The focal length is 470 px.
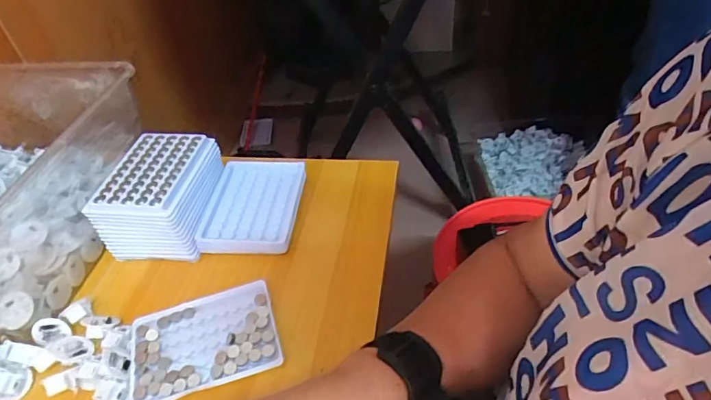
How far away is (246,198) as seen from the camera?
536mm

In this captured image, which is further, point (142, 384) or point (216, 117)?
point (216, 117)

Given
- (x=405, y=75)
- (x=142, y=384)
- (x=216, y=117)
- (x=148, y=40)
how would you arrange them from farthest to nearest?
(x=216, y=117) → (x=405, y=75) → (x=148, y=40) → (x=142, y=384)

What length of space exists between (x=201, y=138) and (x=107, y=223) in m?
0.134

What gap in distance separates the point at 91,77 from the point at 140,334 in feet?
0.987

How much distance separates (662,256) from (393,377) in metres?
0.157

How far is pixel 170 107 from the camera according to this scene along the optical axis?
1.498m

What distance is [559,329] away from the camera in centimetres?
25.8

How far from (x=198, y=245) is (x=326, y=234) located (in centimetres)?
13.4

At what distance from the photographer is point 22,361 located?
41.3 cm

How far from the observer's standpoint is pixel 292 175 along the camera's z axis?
1.831 ft

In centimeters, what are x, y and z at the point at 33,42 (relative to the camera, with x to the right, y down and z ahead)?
(-48.7, -23.9, 71.1)

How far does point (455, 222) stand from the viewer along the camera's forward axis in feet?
2.377

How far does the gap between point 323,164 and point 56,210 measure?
0.987 feet

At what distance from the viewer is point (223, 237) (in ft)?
1.623

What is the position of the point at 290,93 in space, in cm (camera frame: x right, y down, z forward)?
(-20.4, -33.6, 148.0)

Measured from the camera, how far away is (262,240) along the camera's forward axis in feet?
1.599

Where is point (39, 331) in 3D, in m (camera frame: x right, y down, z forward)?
(-0.290, 0.120, 0.430)

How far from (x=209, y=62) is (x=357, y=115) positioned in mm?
613

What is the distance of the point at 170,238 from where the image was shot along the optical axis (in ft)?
1.575

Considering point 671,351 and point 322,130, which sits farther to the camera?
point 322,130

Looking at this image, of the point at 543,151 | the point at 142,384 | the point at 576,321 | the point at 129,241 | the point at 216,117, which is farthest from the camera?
the point at 216,117

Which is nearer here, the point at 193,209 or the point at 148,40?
the point at 193,209
